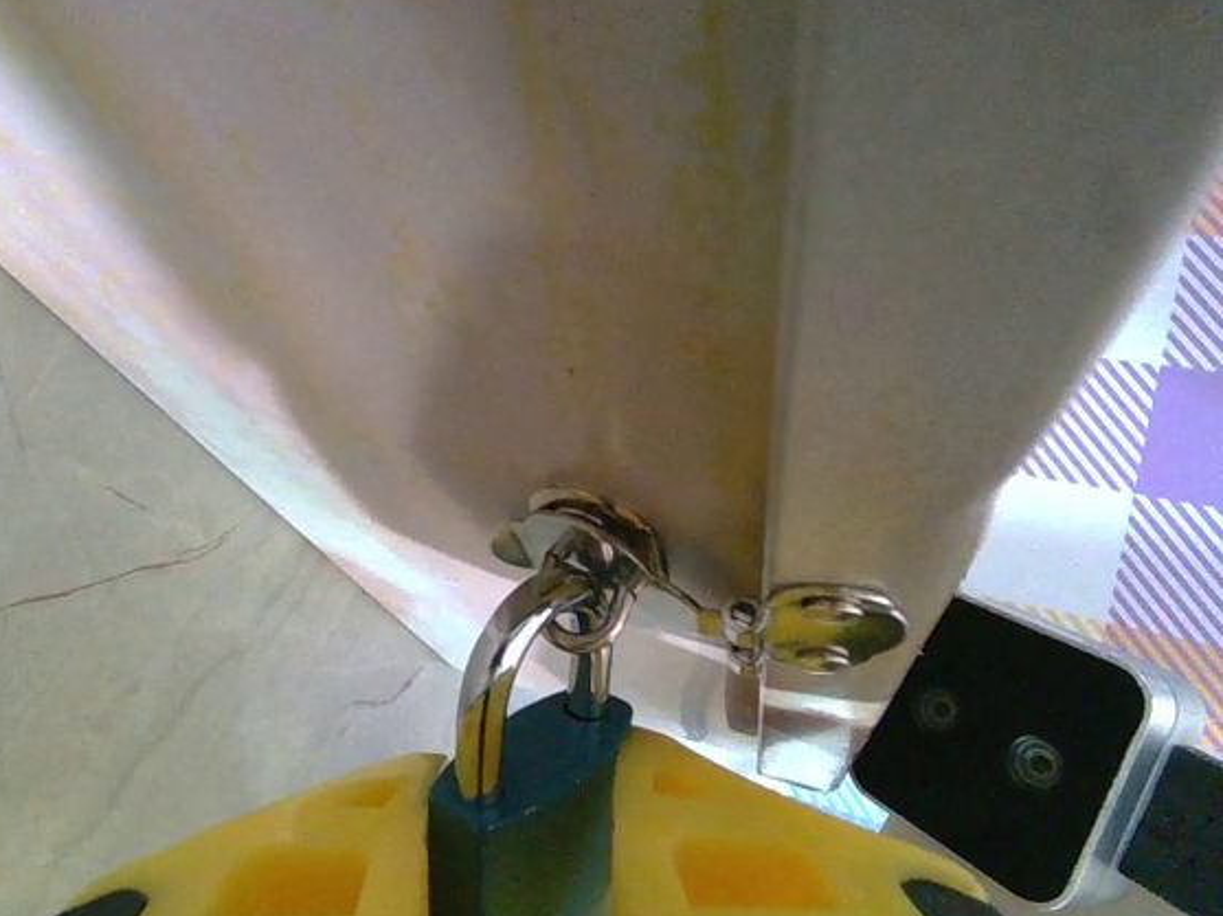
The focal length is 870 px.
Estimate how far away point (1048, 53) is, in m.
0.036
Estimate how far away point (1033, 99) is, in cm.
3.7
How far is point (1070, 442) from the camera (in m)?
0.589
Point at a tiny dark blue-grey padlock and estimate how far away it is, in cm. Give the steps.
Location: (517, 809)
Edge pixels: (445, 772), (611, 792)
Span in pixels = sqrt((611 - 445)^2 + (792 - 772)^2) = 167 px
Real span: about 1.6 cm
Depth = focal length * real span / span in pixels = 870 * 1.6 / 167 = 8.3 cm
